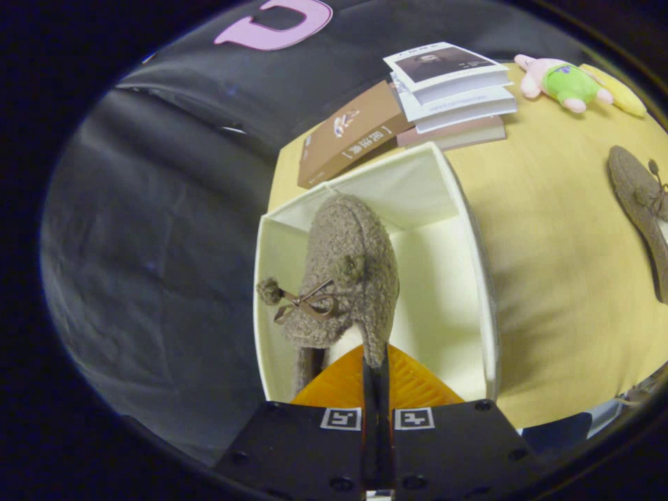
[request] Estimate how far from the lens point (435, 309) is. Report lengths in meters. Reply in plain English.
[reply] Point (435, 309) sits about 0.239 meters away.
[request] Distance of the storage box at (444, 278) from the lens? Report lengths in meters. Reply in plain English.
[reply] Somewhere near 0.243 meters.
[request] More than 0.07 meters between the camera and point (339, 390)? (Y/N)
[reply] Y.
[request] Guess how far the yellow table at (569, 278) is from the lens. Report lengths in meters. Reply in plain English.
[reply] 0.149 meters from the camera.
